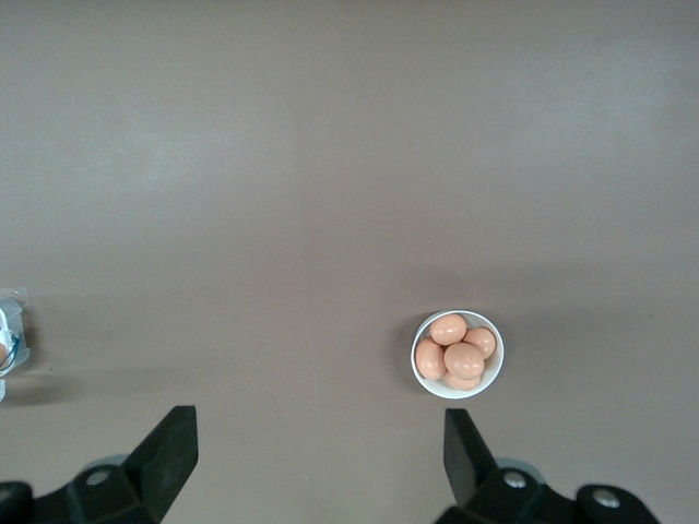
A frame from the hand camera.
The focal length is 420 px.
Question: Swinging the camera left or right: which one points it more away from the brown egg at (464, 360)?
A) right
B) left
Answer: B

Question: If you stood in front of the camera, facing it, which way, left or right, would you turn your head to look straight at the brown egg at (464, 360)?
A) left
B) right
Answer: A

